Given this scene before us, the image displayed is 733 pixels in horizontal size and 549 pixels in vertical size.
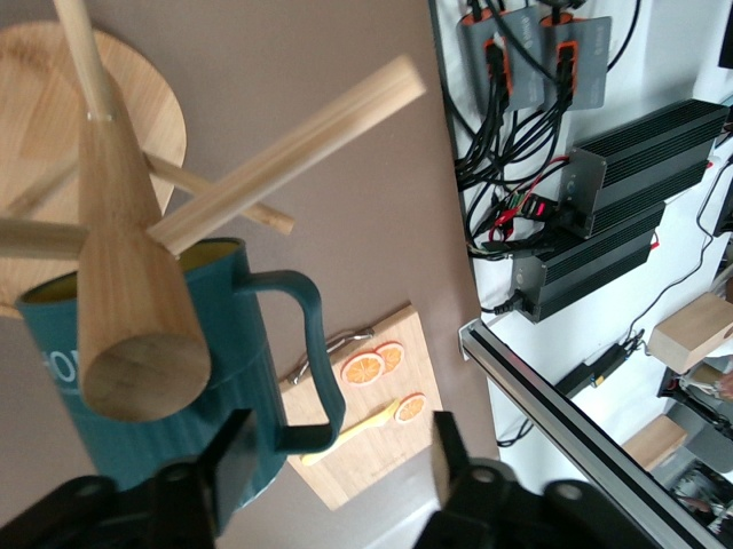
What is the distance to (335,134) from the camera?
0.348 ft

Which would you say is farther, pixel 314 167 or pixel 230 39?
pixel 314 167

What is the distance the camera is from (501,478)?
0.370ft

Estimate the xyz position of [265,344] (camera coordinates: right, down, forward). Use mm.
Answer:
(-43, 27, 182)

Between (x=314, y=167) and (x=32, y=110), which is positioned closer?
(x=32, y=110)

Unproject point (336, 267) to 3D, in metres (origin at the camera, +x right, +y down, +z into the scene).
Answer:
(-0.036, -0.013, 0.479)

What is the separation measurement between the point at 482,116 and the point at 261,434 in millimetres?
399

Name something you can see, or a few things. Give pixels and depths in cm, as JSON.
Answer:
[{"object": "cup", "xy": [218, 342], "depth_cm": 15.3}]

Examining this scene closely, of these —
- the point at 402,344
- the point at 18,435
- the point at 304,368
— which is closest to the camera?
the point at 18,435

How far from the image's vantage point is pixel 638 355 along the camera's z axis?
3.685 ft

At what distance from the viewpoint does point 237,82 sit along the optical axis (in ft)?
1.100

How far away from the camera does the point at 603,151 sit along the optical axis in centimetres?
54.5

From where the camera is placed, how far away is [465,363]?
71.2 cm

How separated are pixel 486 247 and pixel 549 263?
0.291 feet

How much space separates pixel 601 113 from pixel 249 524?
2.496 feet

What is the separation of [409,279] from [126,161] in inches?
16.19

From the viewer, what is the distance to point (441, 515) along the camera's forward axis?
93 millimetres

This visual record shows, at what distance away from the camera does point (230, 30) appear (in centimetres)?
31.4
